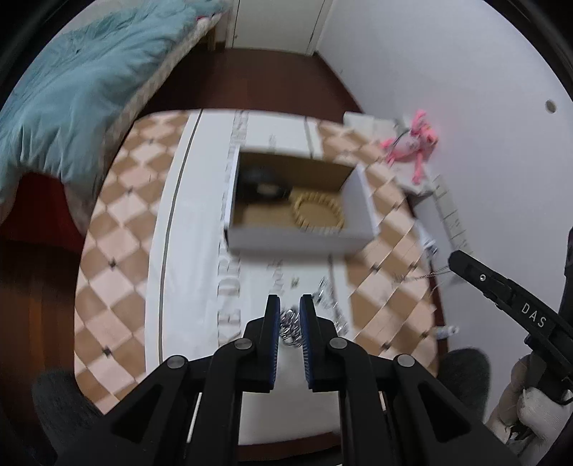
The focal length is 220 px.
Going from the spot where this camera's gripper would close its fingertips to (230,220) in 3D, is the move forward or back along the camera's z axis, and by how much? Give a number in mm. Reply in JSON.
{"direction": "forward", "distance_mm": 92}

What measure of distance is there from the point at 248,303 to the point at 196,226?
0.126 m

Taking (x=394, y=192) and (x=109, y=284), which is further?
(x=394, y=192)

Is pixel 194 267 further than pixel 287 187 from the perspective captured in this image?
No

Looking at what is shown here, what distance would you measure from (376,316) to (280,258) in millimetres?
164

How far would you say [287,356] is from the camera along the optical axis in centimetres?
24.5

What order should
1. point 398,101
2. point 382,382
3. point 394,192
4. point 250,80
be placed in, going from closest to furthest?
point 382,382 → point 394,192 → point 398,101 → point 250,80

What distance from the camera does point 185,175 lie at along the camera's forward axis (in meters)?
0.313

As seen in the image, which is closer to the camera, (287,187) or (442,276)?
(287,187)

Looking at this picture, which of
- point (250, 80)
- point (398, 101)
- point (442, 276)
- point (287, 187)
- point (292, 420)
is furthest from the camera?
point (250, 80)

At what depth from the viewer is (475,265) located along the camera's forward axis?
128mm

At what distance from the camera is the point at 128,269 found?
23.7 cm

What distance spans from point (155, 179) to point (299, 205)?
23.6cm

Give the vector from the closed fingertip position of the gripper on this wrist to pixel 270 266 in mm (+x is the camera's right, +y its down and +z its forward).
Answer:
(-23, -6, 156)

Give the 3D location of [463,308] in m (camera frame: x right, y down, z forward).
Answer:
(0.697, 0.256, 0.638)

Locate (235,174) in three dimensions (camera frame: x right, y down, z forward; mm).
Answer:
(-64, -85, 254)

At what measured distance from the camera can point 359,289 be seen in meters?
0.301

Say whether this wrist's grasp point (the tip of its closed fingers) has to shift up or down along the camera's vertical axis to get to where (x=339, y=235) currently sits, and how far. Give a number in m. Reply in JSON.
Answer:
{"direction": "up", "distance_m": 0.044}

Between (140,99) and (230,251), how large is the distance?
0.541 m

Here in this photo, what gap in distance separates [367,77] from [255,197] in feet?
4.585

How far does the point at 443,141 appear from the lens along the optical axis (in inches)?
26.66

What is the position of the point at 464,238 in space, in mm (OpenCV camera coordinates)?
(679, -23, 647)

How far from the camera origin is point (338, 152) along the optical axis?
0.409 m

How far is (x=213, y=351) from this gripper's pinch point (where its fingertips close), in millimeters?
160

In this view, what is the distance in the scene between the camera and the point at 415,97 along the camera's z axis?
75.2 cm

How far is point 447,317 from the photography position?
0.716 m

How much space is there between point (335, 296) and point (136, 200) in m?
0.327
